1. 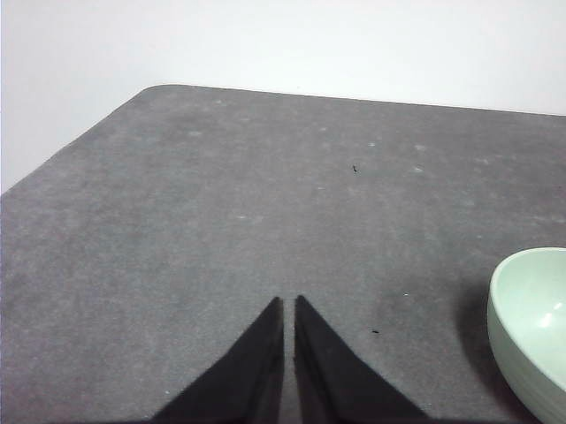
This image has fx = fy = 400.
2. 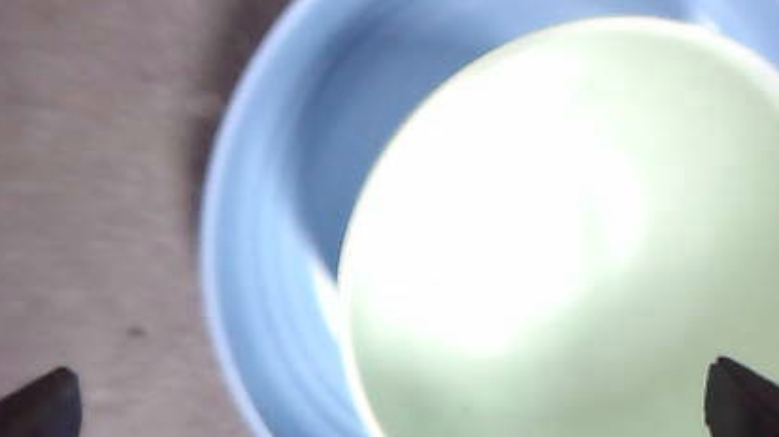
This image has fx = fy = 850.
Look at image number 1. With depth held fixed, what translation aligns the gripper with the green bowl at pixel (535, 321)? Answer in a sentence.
To aim the arm at the green bowl at pixel (535, 321), jog it 6.4 inches to the right and 3.6 inches down.
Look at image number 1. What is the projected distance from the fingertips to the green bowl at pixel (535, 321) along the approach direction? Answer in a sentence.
For the fingertips to be even with the green bowl at pixel (535, 321), the arm must advance 4.7 inches.
